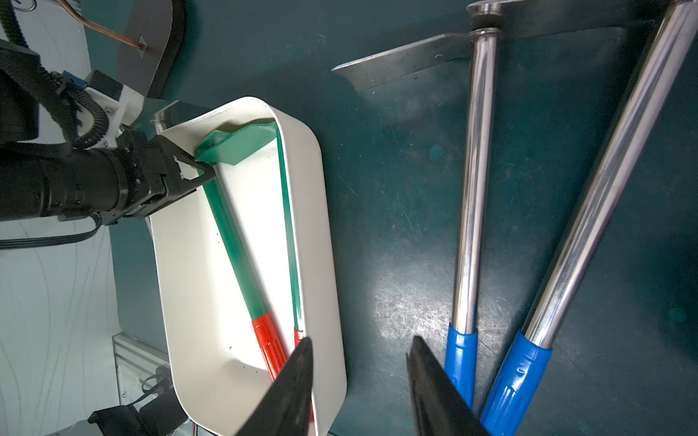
Q: hey which is further back, the spot at pixel column 422, row 87 or the spot at pixel column 207, row 21
Return JSON.
A: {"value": "spot at pixel column 207, row 21"}
Q: hey which is further back, the spot at pixel column 214, row 82 or the spot at pixel column 460, row 275
Return JSON.
A: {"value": "spot at pixel column 214, row 82"}
Q: Where along the depth axis is the spot at pixel column 594, row 328, counting from the camera? Use centimeters. Return JSON.
A: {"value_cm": 20.0}
Q: The spot at pixel column 512, row 53 is how far from the camera? Use centimeters. Return JSON.
A: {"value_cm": 21.1}
Q: how far away is the spot at pixel column 445, row 269 from the camera in this shot
Use centimeters. Return JSON.
A: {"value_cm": 24.9}
Q: Length of the straight line joining the spot at pixel column 214, row 82 and the spot at pixel column 422, row 87? Use centimeters. Return JSON.
A: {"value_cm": 32.2}
